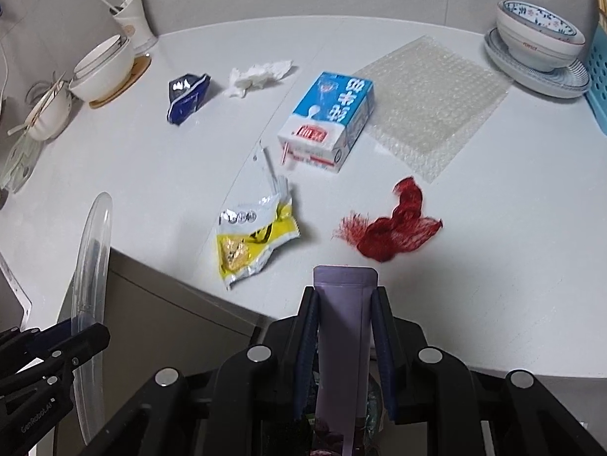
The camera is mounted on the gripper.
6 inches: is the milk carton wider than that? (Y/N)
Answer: N
